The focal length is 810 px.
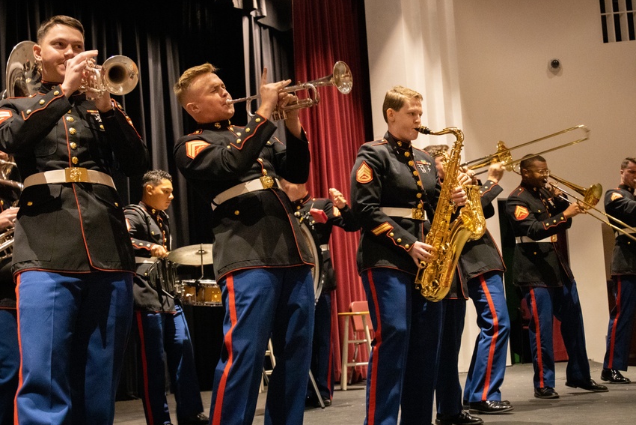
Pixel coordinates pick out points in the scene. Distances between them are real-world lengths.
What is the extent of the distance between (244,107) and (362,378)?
125 inches

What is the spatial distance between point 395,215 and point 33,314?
71.5 inches

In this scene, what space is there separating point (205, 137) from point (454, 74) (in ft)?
23.3

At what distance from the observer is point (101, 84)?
276cm

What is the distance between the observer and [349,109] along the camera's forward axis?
30.5 ft

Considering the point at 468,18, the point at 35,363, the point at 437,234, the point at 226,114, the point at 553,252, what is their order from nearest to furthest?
1. the point at 35,363
2. the point at 226,114
3. the point at 437,234
4. the point at 553,252
5. the point at 468,18

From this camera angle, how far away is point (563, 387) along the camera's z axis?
649cm

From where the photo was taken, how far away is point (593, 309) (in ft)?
33.5

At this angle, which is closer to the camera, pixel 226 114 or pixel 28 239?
pixel 28 239

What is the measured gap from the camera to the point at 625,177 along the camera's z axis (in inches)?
278

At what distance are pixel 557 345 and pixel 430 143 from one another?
348cm

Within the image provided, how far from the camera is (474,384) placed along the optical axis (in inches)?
205

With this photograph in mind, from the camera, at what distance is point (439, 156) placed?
5.00 meters

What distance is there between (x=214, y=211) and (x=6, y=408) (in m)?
1.56

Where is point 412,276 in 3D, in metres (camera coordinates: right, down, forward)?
(0.44, 0.29, 3.74)

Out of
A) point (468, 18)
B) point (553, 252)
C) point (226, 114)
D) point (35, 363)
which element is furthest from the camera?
point (468, 18)

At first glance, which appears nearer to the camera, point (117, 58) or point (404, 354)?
point (117, 58)

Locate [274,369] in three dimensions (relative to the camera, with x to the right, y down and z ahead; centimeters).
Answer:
(-16, 58, 303)

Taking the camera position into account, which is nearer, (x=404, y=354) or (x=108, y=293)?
(x=108, y=293)

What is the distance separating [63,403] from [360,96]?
7341mm

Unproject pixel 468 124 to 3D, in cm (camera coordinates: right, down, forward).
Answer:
(192, -112, 1027)

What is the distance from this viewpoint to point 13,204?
416 cm

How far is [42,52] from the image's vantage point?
286 cm
